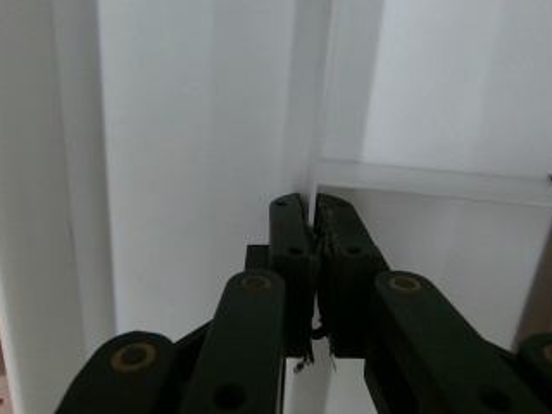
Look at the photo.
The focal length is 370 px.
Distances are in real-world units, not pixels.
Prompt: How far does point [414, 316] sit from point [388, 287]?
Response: 0.8 cm

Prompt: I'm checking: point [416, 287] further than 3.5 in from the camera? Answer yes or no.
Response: no

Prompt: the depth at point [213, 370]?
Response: 5.1 cm

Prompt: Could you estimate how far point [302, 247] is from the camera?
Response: 7.9 cm

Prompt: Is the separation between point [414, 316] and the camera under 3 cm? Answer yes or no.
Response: no

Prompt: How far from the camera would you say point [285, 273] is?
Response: 7.7 cm

